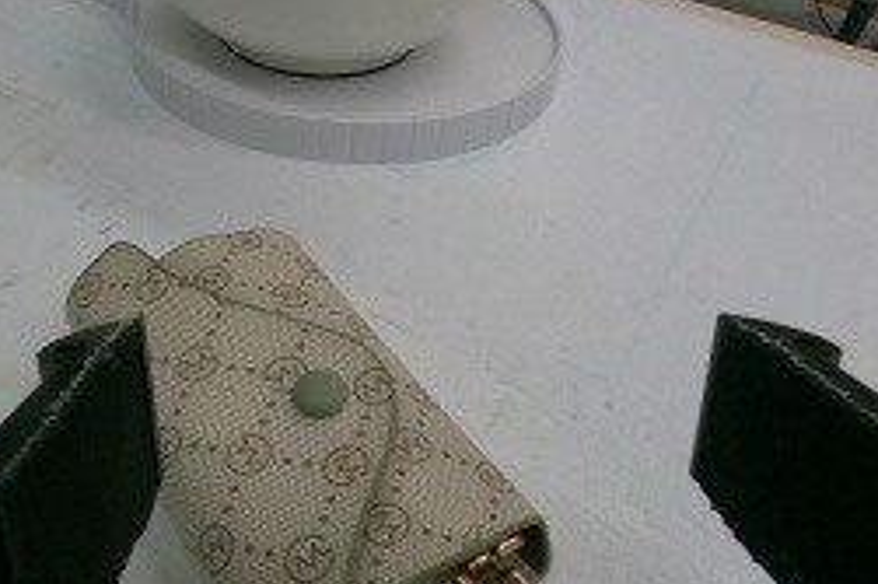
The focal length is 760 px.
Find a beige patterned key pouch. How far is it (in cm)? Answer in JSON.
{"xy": [365, 536], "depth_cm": 12.8}
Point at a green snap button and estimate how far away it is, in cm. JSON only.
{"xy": [320, 393], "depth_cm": 13.7}
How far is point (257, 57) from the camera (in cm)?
26.0
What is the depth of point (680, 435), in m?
0.18
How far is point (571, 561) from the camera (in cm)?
15.9
